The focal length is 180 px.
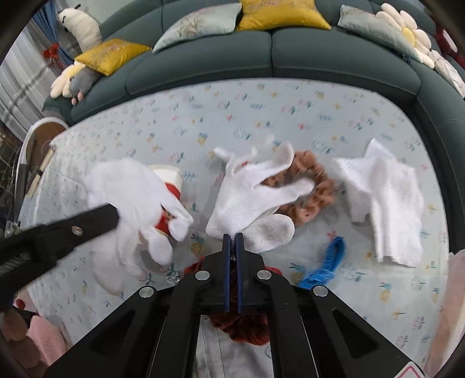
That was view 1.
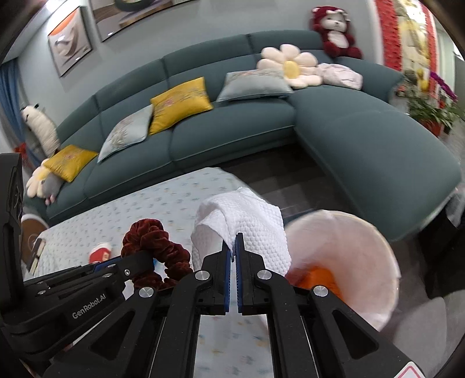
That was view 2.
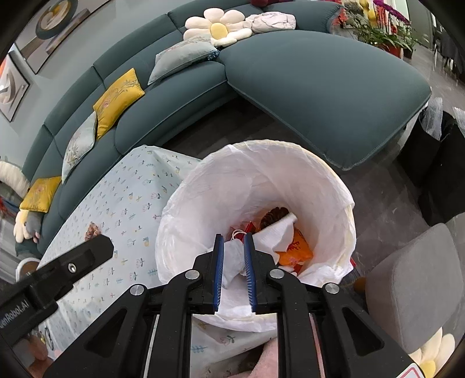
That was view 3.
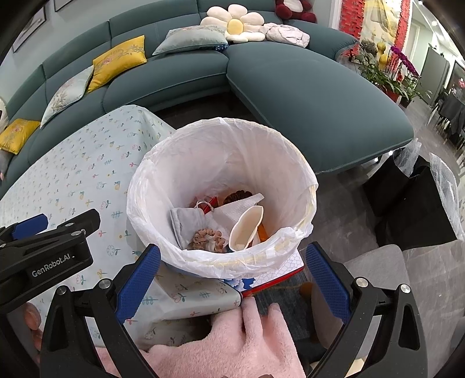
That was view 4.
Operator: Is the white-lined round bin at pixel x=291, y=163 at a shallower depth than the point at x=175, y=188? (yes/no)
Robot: yes
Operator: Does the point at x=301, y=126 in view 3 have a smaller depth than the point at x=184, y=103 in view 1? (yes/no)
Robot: no
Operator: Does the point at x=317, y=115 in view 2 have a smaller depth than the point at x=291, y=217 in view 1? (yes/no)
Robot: no
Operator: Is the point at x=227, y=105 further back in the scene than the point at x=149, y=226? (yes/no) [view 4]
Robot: yes
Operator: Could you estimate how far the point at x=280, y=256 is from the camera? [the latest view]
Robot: 176 millimeters
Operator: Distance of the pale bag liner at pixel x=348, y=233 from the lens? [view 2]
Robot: 311 millimeters
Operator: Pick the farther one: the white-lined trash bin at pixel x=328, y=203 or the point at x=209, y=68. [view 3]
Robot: the point at x=209, y=68
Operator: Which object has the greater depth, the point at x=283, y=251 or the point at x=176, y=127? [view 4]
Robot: the point at x=176, y=127
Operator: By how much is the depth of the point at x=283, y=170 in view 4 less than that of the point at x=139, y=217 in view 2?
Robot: 165 millimeters
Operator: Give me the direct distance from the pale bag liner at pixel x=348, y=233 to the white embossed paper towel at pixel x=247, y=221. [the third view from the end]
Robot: 297 millimeters
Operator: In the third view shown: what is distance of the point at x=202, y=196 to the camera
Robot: 304 millimeters
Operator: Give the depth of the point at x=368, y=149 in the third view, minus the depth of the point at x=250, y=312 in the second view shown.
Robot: 271 millimeters
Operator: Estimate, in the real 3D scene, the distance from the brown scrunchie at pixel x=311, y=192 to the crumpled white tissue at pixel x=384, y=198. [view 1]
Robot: 72 millimeters
